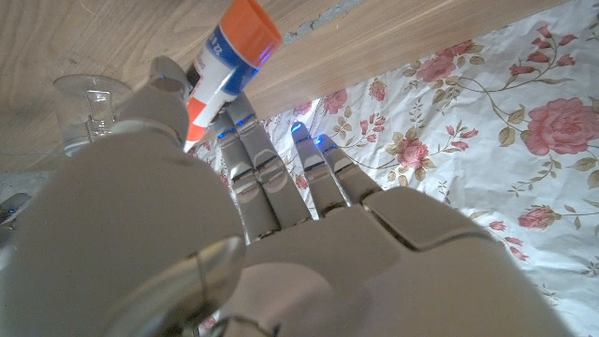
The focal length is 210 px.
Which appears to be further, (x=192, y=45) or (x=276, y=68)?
(x=276, y=68)

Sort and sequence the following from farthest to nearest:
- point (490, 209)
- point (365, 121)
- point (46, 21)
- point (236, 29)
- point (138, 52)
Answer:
point (365, 121) > point (490, 209) > point (138, 52) > point (46, 21) > point (236, 29)

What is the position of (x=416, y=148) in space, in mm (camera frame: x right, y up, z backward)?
(240, 45, -414)

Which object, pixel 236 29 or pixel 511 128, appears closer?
pixel 236 29

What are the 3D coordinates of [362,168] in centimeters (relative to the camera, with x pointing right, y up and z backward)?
(15.3, 0.9, -47.1)

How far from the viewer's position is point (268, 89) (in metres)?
0.407

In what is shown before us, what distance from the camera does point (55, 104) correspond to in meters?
0.297

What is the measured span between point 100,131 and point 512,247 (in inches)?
24.26

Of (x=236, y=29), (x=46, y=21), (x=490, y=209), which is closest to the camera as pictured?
(x=236, y=29)

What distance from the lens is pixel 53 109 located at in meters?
0.313

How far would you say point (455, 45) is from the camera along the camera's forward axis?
39.2cm

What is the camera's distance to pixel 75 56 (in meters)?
0.221

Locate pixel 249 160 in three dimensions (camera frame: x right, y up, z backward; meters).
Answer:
(-0.027, 0.007, -0.124)

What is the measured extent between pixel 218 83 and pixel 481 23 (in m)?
0.444

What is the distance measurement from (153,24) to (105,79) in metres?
0.126

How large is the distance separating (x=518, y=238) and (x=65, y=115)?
66.4cm

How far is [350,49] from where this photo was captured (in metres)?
0.326

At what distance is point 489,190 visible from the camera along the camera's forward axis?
1.178 ft

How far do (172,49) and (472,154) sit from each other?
19.03 inches

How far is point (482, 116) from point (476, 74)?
0.233 feet

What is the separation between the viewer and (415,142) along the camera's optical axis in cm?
41.5

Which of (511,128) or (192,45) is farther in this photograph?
(511,128)

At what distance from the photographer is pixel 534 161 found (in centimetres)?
32.7
